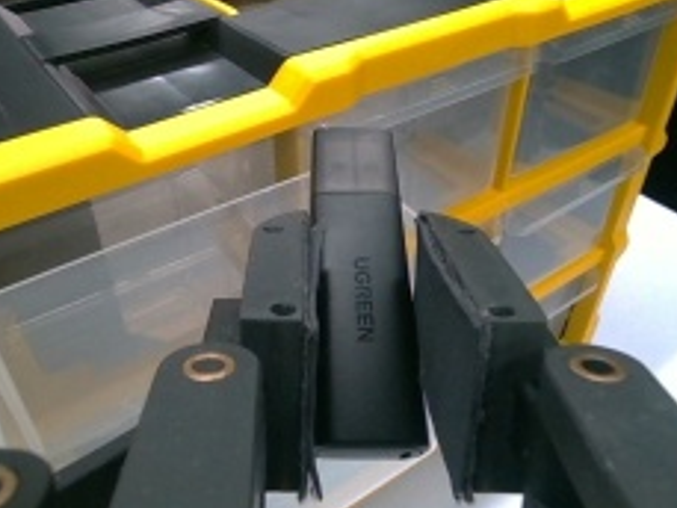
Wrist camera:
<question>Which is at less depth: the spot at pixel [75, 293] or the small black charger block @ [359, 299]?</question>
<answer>The small black charger block @ [359, 299] is closest.</answer>
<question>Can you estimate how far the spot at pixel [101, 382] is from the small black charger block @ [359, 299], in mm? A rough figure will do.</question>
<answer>I'd say 125 mm.</answer>
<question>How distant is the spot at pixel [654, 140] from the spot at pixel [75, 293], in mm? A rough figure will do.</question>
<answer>Around 345 mm, point to point.</answer>
